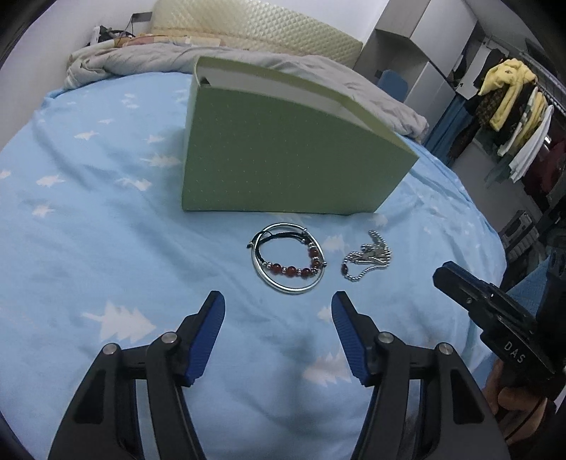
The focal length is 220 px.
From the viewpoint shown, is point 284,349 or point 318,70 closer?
point 284,349

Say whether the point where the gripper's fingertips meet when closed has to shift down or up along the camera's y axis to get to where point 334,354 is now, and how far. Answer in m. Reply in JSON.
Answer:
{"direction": "down", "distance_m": 0.051}

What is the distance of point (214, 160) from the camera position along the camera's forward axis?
5.78 inches

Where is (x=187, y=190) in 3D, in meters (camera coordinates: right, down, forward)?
(-0.072, -0.038, 0.160)

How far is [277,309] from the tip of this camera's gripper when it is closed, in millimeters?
30

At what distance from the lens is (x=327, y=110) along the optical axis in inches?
12.21

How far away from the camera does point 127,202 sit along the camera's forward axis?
6.42 inches

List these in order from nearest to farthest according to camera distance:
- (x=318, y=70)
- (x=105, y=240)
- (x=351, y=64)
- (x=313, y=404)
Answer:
(x=313, y=404) → (x=105, y=240) → (x=318, y=70) → (x=351, y=64)

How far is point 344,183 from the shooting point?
0.209 m

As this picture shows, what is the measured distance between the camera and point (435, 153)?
1.876 m

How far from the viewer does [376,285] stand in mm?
197

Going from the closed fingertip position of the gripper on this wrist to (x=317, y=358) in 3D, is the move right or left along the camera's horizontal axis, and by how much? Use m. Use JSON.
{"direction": "right", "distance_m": 0.028}

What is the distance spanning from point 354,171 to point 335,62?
133.7 cm

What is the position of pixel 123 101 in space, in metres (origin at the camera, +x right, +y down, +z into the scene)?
(-0.303, -0.266, 0.281)

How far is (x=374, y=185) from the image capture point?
225 mm

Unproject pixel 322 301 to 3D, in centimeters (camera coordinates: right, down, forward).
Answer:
(3.6, 5.2, 16.9)

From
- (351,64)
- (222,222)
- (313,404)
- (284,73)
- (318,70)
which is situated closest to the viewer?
(313,404)

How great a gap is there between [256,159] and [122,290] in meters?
0.138

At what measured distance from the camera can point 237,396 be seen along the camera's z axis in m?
0.104

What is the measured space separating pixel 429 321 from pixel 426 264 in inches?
3.69

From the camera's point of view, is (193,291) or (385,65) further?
(385,65)

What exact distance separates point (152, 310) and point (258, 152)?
0.135 meters

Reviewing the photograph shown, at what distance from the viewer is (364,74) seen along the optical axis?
1576 mm

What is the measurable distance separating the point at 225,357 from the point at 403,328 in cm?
16.4

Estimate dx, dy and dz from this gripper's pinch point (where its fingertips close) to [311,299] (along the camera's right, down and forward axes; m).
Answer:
(0.026, 0.014, 0.037)

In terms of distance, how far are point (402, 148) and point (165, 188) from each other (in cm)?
24.6

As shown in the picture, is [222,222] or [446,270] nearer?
[446,270]
